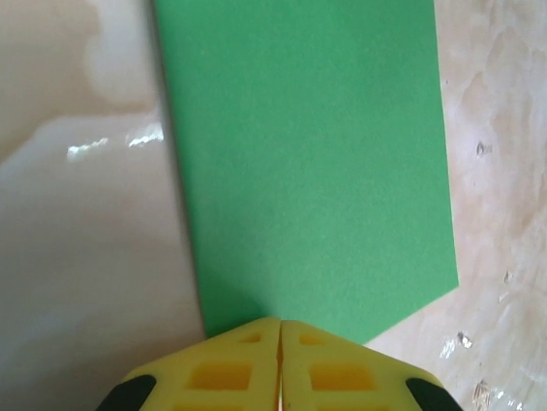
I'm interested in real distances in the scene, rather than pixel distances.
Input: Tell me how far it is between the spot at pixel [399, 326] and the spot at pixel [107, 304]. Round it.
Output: approx 4 in
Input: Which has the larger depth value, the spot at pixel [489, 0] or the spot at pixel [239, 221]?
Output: The spot at pixel [489, 0], I'd say.
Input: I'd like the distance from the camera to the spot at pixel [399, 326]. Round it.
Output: The depth is 5 in.
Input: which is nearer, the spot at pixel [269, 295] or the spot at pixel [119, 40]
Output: That's the spot at pixel [119, 40].
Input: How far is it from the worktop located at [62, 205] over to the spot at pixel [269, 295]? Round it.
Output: Best guess: 2 in.
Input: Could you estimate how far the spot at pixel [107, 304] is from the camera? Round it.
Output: Roughly 3 in.
